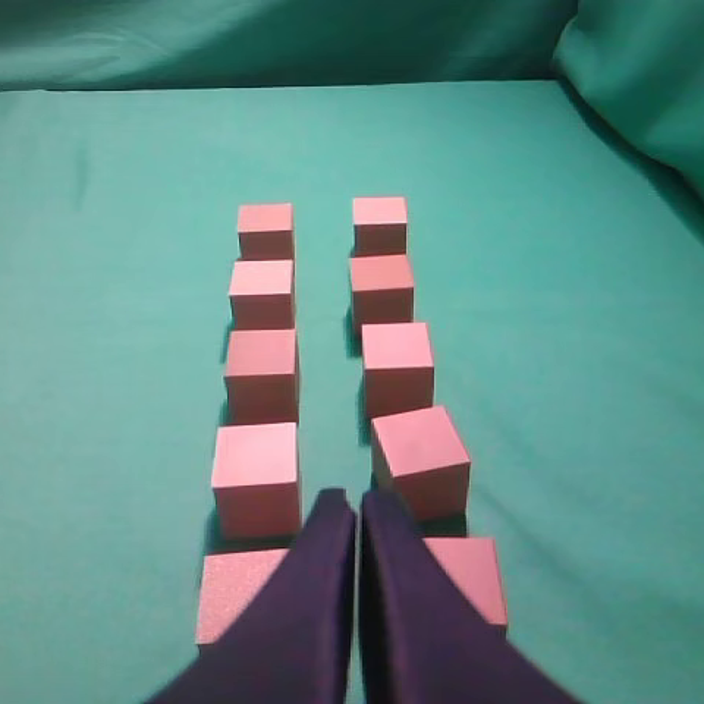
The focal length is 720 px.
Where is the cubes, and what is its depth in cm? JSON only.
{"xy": [261, 376], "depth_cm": 29.9}
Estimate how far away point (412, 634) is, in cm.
7.6
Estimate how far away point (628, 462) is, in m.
0.292
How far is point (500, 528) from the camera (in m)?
0.263
